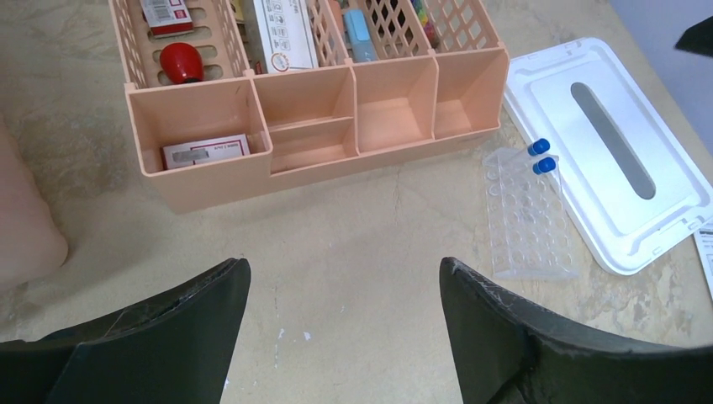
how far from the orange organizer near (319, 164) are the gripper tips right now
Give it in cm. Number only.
17.4
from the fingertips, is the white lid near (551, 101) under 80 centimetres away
yes
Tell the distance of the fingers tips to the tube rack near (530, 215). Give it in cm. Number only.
32.1
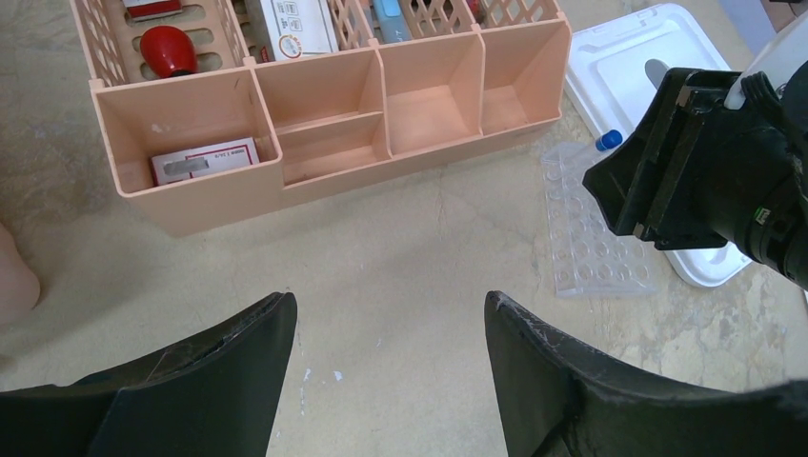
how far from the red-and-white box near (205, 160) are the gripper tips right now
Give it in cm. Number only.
21.2
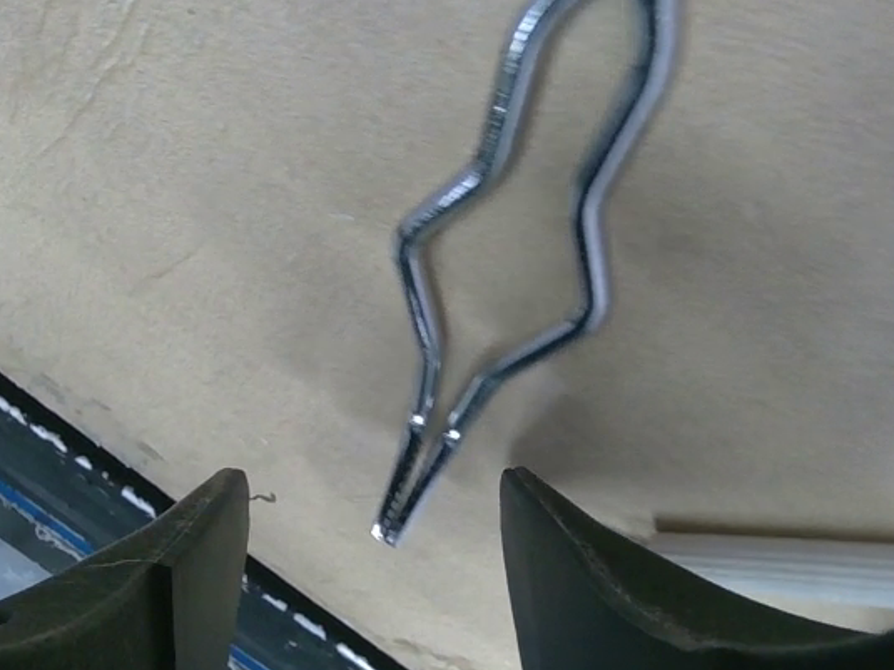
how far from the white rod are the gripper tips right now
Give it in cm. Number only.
8.4
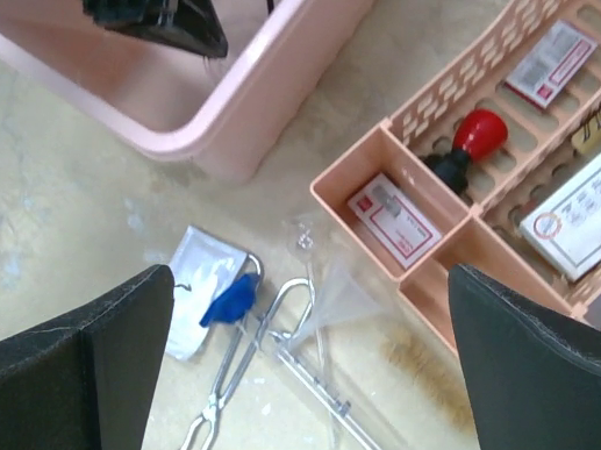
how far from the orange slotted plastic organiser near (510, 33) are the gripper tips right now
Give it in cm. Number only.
30.3
